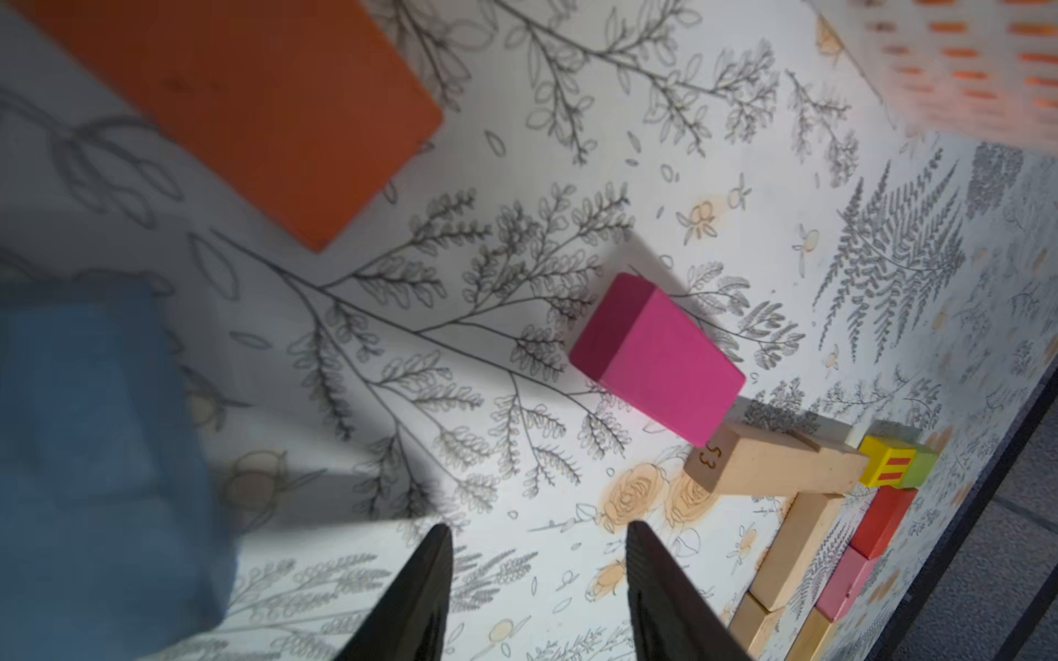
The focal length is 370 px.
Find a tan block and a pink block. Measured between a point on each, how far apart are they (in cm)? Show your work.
Tan block: at (813, 513), depth ≈ 21.2 cm
Pink block: at (644, 352), depth ≈ 9.8 cm
Gap across the image ≈ 16.0 cm
Depth gap = 21.2 - 9.8 = 11.4 cm
Straight-line distance = √(gap across the image² + depth gap²) = √(16.0² + 11.4²) = 19.6 cm
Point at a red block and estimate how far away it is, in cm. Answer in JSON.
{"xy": [876, 531], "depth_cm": 29.5}
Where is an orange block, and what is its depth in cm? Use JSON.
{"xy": [284, 90], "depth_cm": 5.1}
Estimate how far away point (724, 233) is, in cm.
12.0
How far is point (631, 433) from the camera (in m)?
0.130
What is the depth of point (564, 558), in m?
0.135
